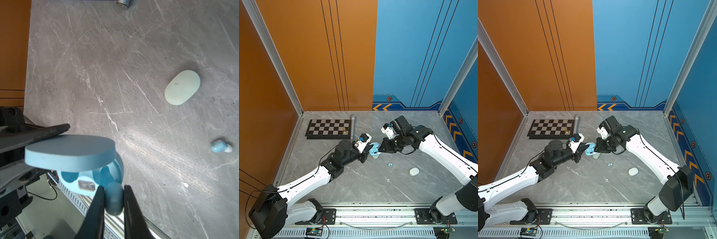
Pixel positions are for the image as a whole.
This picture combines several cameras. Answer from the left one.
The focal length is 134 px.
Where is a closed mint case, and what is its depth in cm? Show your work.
Pixel: (182, 87)
Edge pixels: (173, 78), (191, 96)
Apparent span = √((191 - 173)² + (96 - 78)²) = 25 px
Real span ≈ 4.0 cm
Depth = focal length · real span / apparent span = 134 · 4.0 / 25 = 21.4 cm
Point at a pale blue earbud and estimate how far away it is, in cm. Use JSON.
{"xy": [114, 198], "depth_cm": 8.3}
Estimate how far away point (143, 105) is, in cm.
28.8
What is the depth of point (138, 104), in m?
0.294
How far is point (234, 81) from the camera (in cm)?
20.6
